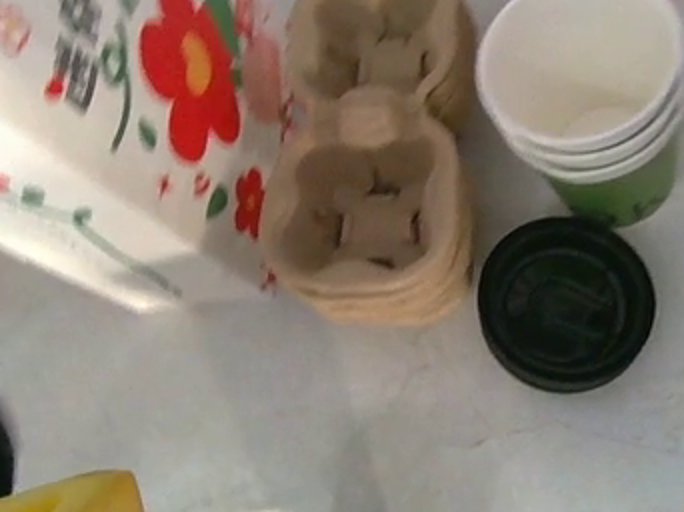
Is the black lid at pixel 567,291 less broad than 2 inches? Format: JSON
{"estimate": false}
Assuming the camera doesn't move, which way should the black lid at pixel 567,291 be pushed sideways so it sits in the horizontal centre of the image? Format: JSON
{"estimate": "left"}
